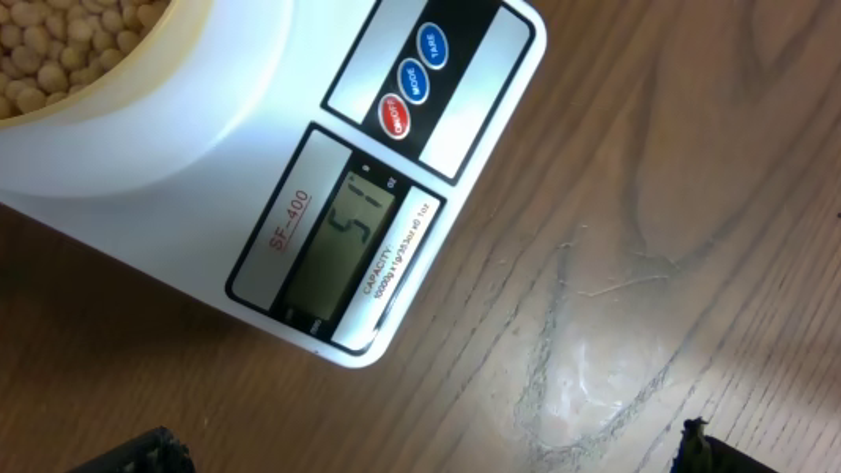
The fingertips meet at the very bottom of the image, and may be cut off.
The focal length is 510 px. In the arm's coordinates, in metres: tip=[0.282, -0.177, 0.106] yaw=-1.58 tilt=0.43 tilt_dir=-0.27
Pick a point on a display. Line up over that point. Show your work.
Display: at (353, 237)
Spot straight below the gripper: (399, 355)
Offset right in the image: about -0.017 m
Offset up in the image: about 0.047 m
Image right, in the arm's axes = (cos(yaw), sin(yaw)) = (cos(-1.58), sin(-1.58)) = (-0.009, -1.000)
Image up, in the arm's axes = (-sin(yaw), cos(yaw)) = (1.000, -0.009)
Move = offset right * image right + offset up * image up = -0.017 * (-0.009, -1.000) + 0.047 * (1.000, -0.009) = (0.047, 0.017) m
New position = tip + move = (0.282, -0.177) + (0.047, 0.017) = (0.329, -0.160) m
Distance to move = sqrt(0.047^2 + 0.017^2) = 0.050 m
Lined up before the move (within 0.02 m)? 0.050 >= 0.02, so no
